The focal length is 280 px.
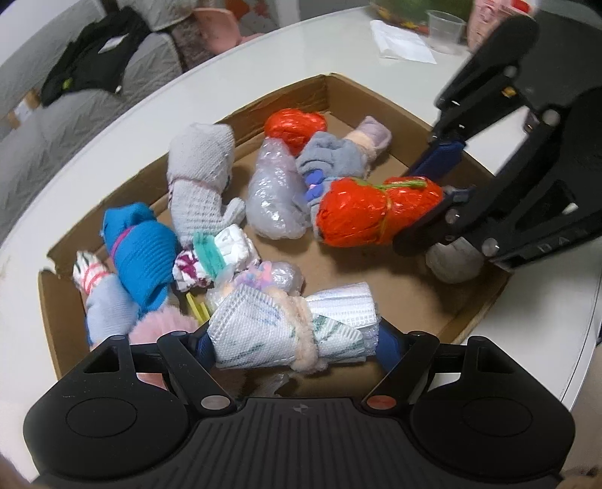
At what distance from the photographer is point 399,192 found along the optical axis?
12.8 cm

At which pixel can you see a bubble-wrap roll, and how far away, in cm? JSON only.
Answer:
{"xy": [274, 199], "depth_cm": 16.9}

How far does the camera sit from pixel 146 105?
1.070ft

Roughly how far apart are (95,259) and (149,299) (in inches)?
3.39

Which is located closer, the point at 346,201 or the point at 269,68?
the point at 346,201

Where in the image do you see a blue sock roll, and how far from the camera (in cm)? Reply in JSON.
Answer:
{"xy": [139, 252], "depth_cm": 15.3}

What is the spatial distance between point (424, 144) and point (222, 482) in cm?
22.0

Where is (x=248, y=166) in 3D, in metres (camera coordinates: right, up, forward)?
(-0.043, 0.069, 0.227)

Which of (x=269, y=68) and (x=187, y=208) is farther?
(x=269, y=68)

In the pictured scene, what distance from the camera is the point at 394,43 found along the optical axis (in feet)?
1.121

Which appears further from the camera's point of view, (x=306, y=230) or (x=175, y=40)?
(x=175, y=40)

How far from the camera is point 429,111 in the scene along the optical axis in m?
0.255

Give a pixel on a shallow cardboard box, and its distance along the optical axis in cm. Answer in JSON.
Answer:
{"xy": [376, 98], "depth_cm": 19.6}

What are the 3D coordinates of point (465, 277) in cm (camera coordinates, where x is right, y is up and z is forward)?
(10.1, -1.8, 14.9)

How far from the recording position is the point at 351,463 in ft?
0.129

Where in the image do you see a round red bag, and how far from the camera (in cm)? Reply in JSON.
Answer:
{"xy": [295, 125], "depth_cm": 19.8}

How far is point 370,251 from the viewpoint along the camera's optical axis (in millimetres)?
184

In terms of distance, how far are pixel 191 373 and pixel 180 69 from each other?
107.7cm

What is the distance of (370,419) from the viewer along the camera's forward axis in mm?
52

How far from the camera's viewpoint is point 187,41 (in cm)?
74.6

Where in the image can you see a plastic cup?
(445, 28)

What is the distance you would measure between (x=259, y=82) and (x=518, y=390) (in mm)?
376

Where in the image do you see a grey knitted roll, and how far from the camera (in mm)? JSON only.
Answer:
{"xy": [199, 176], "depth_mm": 174}
